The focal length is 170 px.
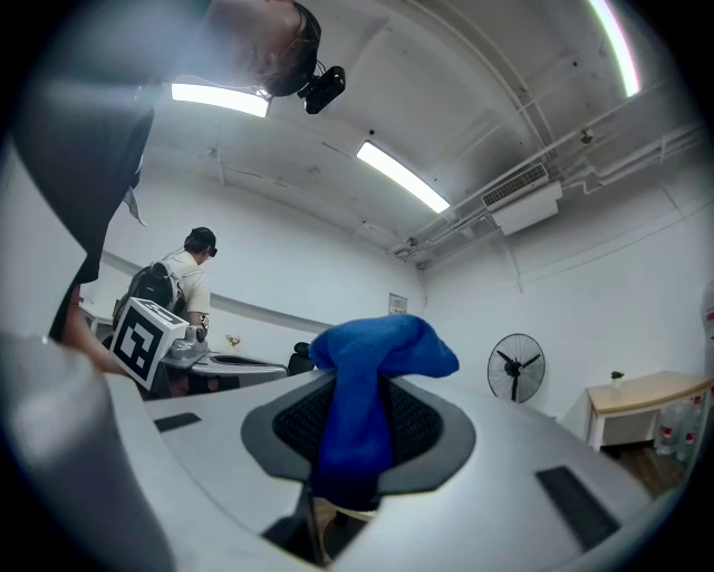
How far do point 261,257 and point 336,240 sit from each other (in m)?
1.162

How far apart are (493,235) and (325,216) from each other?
2736 mm

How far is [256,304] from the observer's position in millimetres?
1867

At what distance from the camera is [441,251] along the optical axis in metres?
3.041

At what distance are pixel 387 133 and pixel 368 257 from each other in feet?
6.079

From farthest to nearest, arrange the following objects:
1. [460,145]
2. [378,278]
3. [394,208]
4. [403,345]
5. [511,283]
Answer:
[378,278] → [394,208] → [511,283] → [460,145] → [403,345]

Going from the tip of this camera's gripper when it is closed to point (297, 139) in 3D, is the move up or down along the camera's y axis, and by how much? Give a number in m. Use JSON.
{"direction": "up", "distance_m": 1.848}

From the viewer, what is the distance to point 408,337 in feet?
0.342

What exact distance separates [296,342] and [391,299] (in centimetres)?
167.7

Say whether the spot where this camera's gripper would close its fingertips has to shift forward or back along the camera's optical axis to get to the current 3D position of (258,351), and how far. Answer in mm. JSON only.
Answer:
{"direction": "forward", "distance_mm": 1698}

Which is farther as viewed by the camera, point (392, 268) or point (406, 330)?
point (392, 268)

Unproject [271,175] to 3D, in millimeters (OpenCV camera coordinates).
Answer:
(-1279, -1608, 2031)

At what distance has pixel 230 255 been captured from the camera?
181.8cm

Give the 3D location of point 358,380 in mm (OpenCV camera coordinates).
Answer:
(-1, 56, 93)

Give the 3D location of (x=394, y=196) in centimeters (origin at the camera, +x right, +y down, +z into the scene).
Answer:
(50.8, -133.2, 228.2)

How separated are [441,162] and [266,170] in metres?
2.386

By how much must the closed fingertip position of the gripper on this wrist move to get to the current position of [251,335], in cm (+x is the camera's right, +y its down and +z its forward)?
(-131.0, 54.4, 170.3)

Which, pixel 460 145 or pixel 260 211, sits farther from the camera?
pixel 260 211

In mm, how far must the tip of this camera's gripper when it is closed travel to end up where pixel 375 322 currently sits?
34

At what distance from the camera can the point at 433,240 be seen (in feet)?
8.945

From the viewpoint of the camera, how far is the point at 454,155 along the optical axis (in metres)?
1.625

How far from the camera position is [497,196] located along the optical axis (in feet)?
5.069

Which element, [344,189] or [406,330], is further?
[344,189]

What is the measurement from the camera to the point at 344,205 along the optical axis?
242.6cm

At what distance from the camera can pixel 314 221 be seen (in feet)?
8.298

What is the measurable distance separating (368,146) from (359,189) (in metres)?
0.969

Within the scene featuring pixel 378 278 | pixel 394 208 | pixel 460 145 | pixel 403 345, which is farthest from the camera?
pixel 378 278
